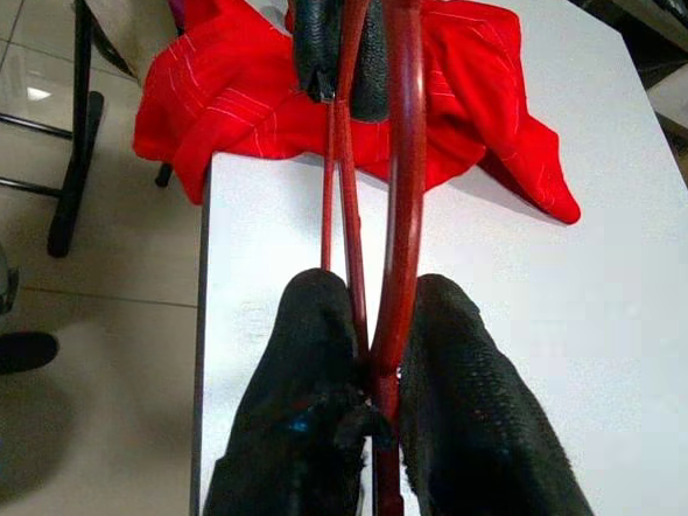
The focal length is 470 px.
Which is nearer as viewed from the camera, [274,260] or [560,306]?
[274,260]

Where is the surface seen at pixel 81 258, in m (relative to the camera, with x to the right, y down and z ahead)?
(-0.484, 0.001, 0.859)

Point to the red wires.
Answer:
(404, 159)

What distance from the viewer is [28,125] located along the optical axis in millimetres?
930

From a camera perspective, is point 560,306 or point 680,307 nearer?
point 560,306

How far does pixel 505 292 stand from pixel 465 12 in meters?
0.226

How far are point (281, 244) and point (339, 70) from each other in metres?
0.192

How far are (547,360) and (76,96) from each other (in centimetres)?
80.5

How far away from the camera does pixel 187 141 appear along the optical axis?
0.300 m

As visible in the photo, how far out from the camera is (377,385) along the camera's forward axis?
7.2 cm

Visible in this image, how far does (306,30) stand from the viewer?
0.112 metres

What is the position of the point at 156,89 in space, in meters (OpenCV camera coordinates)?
(-0.131, -0.118, 0.327)

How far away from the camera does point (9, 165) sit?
0.889 meters

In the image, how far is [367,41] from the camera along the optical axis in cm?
12.1

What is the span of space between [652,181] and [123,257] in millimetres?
873

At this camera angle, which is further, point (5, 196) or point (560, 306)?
point (5, 196)

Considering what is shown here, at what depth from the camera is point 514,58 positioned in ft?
1.275

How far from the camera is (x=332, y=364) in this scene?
0.066 metres
